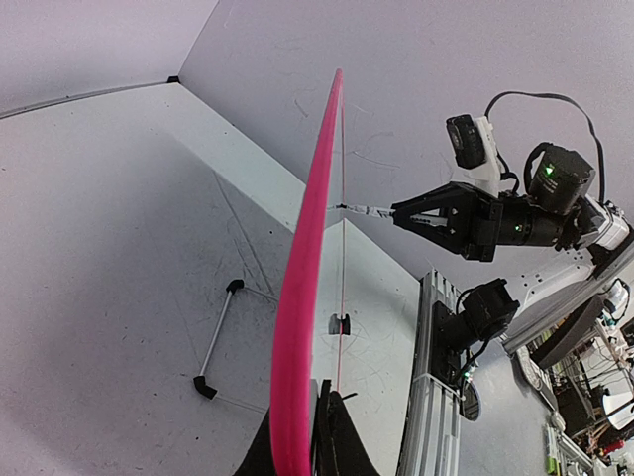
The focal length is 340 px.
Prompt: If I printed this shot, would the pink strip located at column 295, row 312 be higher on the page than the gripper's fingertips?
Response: yes

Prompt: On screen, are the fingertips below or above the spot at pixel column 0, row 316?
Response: below

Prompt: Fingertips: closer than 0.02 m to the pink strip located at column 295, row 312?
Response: no

